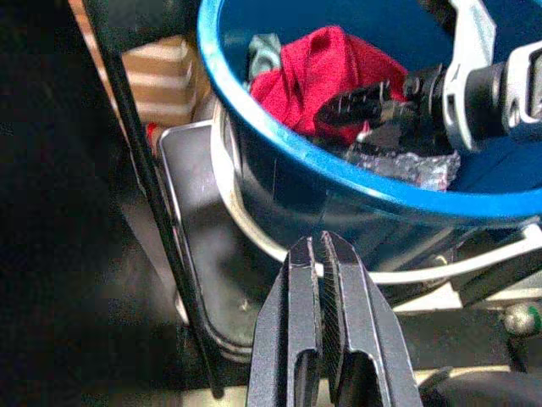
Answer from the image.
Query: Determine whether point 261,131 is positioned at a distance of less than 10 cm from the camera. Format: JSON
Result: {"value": false}
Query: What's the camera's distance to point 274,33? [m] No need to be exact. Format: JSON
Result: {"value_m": 0.35}
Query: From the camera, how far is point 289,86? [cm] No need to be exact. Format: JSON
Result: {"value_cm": 32}
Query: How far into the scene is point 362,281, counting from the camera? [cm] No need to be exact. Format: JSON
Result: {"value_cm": 8}
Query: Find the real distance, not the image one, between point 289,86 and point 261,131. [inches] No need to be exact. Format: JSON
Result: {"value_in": 6}
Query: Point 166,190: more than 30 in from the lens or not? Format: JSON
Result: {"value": false}
